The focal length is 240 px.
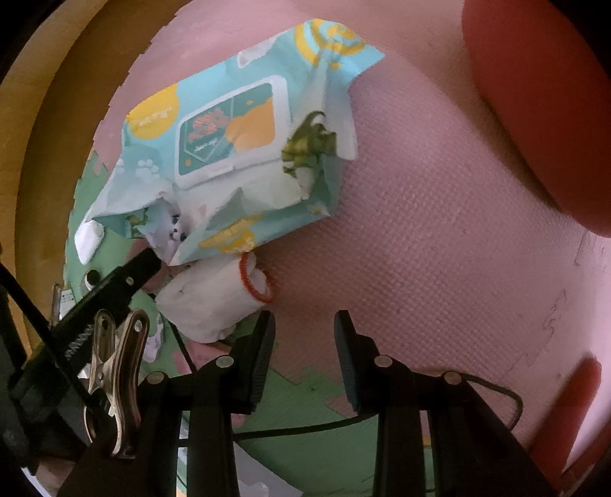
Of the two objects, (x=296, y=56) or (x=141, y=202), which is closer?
(x=296, y=56)

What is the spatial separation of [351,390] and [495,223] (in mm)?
113

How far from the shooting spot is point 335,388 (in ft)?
0.438

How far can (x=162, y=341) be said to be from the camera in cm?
17.4

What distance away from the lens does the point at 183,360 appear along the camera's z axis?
0.169 metres

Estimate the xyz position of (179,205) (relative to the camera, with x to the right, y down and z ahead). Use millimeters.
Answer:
(-76, -31, 126)

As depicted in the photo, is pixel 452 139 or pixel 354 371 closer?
pixel 354 371

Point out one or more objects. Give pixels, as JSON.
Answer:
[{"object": "red band", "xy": [247, 281]}]

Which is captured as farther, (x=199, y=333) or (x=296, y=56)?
(x=199, y=333)

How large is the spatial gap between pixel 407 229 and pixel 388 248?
0.014 meters

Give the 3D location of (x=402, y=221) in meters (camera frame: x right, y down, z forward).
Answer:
(0.050, -0.018, 0.113)

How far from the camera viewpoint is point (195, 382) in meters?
0.065

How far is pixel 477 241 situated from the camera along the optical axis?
0.102 metres

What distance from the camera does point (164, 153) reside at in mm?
128

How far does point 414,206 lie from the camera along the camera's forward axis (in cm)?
11.1

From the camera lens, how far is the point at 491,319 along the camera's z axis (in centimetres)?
10.2

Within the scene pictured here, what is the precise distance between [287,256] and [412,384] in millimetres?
93

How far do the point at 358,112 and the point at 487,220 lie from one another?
0.093 metres
